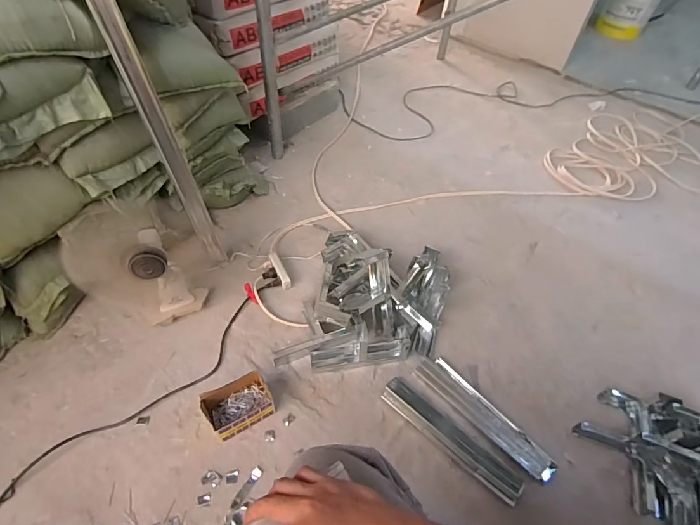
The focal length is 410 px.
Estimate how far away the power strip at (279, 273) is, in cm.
111.4
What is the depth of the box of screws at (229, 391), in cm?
87.1
